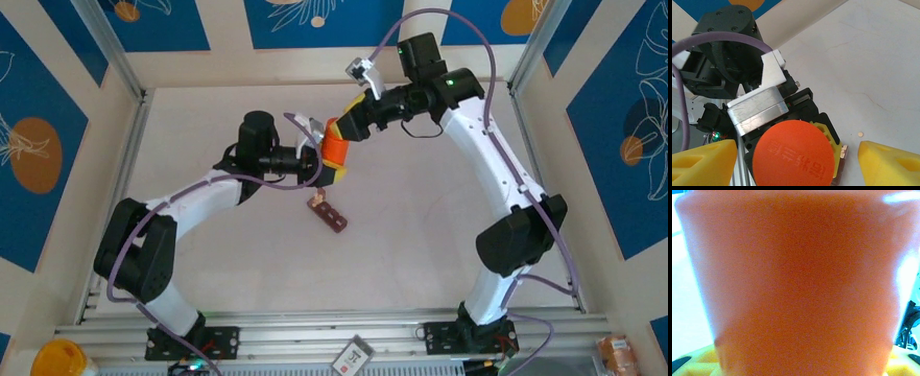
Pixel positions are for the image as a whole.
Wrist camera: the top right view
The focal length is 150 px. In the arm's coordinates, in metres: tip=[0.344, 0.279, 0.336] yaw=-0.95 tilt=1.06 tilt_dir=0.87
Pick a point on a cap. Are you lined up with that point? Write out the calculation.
Cap: at (792, 155)
Going straight down, the gripper lands at: (797, 147)
Offset right in the image ≈ 0.001 m
Offset up in the image ≈ -0.006 m
Image right, in the arm's axes = (cos(yaw), sin(yaw)) = (cos(-0.95), sin(-0.95)) = (0.582, -0.813)
Image up, in the arm's axes = (-sin(yaw), cos(yaw)) = (0.813, 0.582)
Move = offset right × image right + offset up × image up = 0.001 × (0.582, -0.813) + (-0.006) × (0.813, 0.582) = (-0.004, -0.004) m
Goal = tip + move = (0.344, 0.279) + (-0.004, -0.004) = (0.340, 0.275) m
Distance to move = √((-0.004)² + (-0.004)²) = 0.006 m
Lined up (within 0.02 m)? 0.006 < 0.02, so yes
